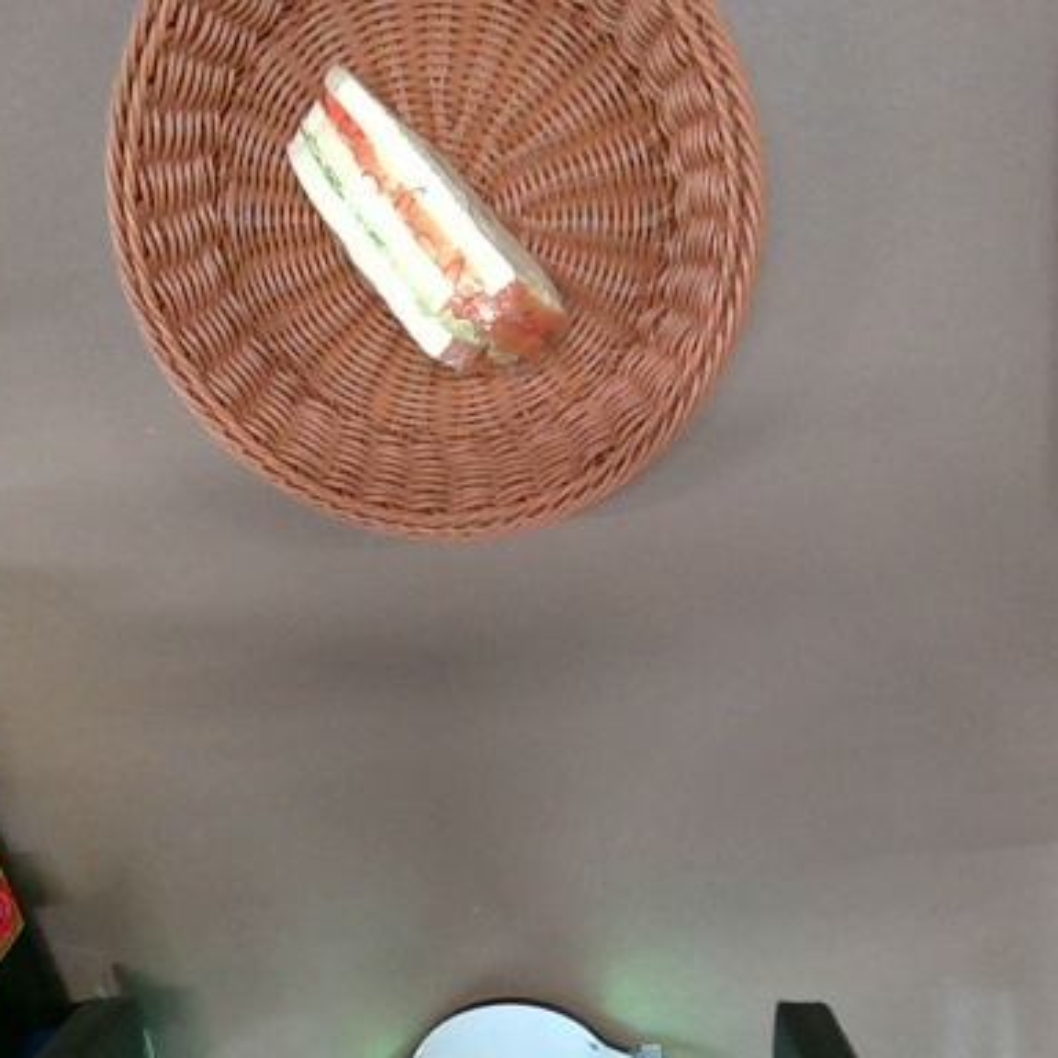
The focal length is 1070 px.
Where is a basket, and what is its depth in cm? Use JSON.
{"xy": [227, 345], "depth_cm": 52.8}
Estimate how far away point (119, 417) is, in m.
0.570
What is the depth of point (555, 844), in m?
0.685
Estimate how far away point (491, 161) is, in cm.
50.5
